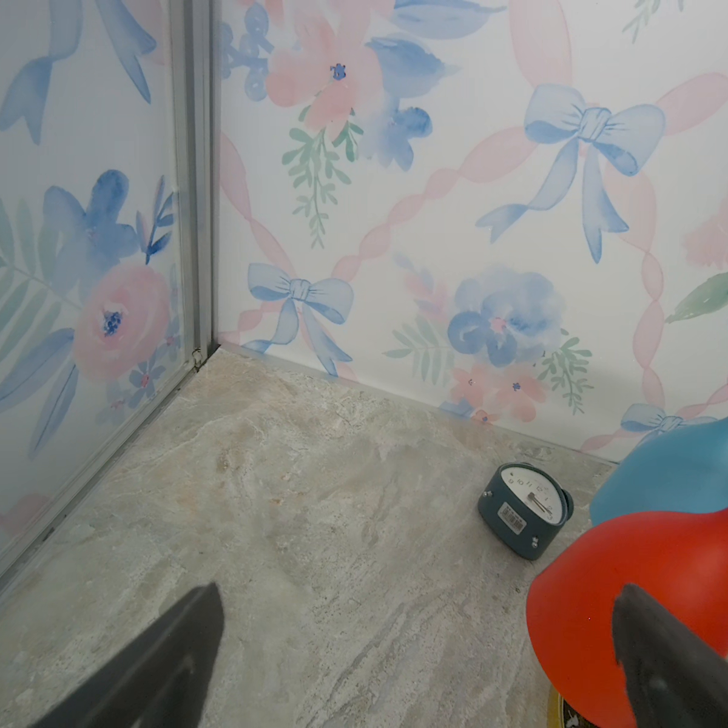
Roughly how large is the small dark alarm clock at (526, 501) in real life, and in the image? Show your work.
Actual size ≈ 9.2 cm
Opposite edges: (499, 539), (548, 473)
Size in pixels = sqrt((548 - 499)^2 + (539 - 473)^2) = 82 px
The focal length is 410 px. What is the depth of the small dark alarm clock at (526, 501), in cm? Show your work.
Depth = focal length * actual size / size in pixels = 410 * 9.2 / 82 = 46.0 cm
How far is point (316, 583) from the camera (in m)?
0.37
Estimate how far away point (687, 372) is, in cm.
56.8
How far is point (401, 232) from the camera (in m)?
0.50
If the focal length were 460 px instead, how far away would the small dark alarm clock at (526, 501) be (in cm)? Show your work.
Depth = focal length * actual size / size in pixels = 460 * 9.2 / 82 = 51.6 cm
